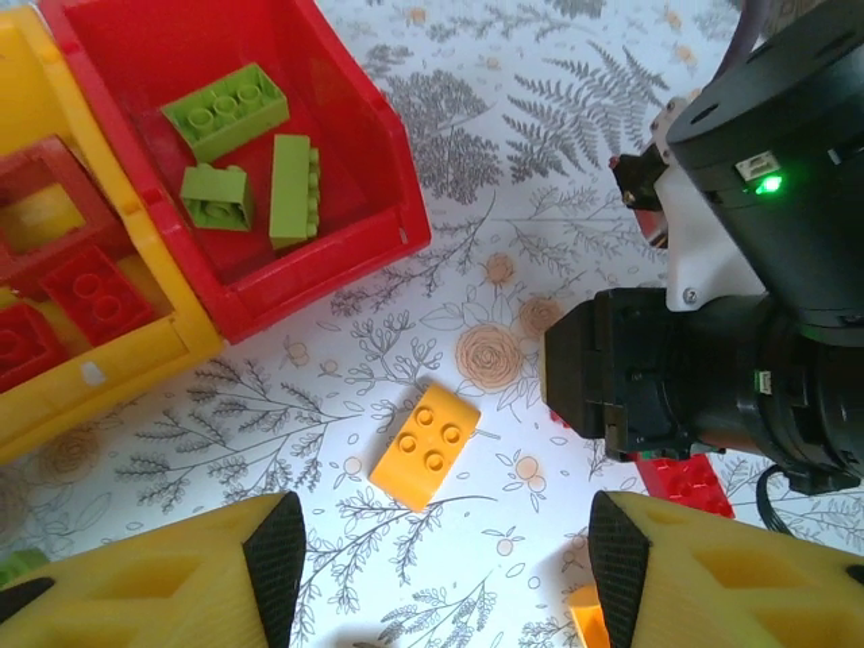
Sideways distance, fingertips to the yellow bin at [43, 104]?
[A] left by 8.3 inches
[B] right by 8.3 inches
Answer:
[A] left by 8.3 inches
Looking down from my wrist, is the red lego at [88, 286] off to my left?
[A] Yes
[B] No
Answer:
[A] Yes
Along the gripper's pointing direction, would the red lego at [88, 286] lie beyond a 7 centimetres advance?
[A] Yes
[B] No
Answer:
[A] Yes
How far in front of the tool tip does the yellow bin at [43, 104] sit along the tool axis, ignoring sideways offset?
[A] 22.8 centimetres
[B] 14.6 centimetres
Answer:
[A] 22.8 centimetres
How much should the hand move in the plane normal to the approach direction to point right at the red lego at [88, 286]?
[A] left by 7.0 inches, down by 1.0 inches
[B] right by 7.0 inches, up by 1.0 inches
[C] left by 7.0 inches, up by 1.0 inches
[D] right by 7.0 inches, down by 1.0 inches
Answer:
[A] left by 7.0 inches, down by 1.0 inches
